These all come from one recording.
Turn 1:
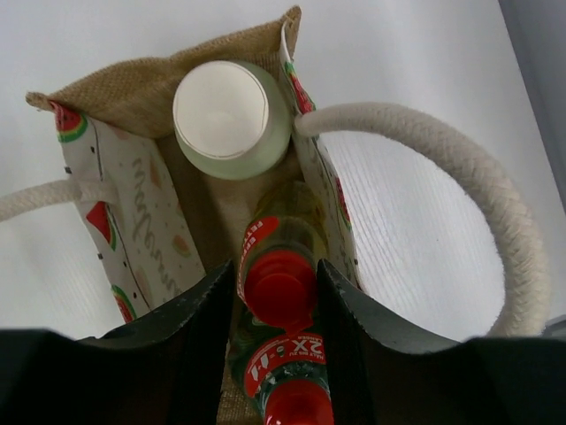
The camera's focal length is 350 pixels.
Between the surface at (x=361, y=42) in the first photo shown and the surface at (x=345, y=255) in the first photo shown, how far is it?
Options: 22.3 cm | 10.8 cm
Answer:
22.3 cm
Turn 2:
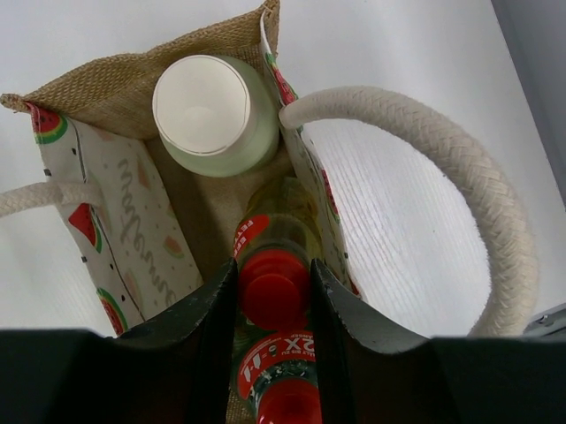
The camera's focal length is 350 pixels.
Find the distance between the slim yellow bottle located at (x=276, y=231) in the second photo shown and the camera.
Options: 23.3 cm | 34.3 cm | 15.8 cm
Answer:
15.8 cm
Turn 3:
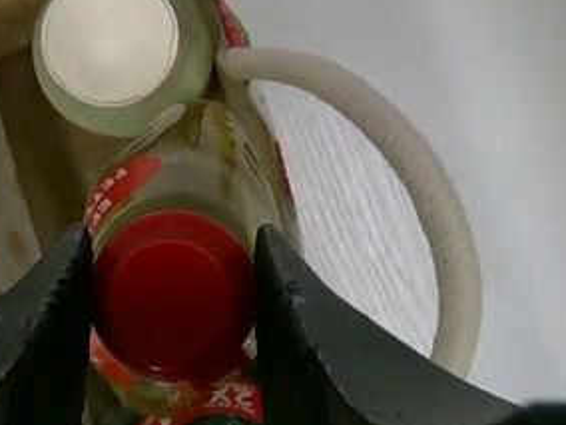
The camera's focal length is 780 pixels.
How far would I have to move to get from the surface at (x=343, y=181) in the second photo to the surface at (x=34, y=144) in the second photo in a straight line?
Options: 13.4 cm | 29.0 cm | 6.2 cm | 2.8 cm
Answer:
29.0 cm
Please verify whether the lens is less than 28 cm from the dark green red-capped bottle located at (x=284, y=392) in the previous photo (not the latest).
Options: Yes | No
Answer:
Yes
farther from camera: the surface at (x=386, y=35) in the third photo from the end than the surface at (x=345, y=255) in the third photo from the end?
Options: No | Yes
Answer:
Yes
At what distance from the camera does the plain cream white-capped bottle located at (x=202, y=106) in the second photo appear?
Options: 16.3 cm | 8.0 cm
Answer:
16.3 cm
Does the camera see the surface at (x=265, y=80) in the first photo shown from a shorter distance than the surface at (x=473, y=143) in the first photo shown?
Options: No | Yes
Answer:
No
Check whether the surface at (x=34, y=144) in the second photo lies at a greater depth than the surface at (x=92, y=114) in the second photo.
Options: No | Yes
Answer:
Yes
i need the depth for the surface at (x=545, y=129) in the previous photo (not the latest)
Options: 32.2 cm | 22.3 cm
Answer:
32.2 cm
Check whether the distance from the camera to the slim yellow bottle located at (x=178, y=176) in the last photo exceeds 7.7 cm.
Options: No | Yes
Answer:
Yes
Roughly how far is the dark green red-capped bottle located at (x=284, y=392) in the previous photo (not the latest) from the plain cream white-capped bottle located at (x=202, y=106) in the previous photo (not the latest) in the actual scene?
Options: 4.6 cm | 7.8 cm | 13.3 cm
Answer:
13.3 cm
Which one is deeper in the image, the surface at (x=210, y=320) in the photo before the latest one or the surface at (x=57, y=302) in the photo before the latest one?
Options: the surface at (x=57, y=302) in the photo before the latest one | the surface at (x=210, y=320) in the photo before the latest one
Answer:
the surface at (x=57, y=302) in the photo before the latest one
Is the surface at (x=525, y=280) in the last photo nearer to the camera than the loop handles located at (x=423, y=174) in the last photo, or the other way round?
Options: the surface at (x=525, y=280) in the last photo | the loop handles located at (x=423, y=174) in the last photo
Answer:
the loop handles located at (x=423, y=174) in the last photo
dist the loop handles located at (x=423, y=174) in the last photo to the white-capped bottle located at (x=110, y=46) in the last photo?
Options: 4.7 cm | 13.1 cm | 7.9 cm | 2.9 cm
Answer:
13.1 cm
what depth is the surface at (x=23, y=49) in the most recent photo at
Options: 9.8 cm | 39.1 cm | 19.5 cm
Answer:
39.1 cm
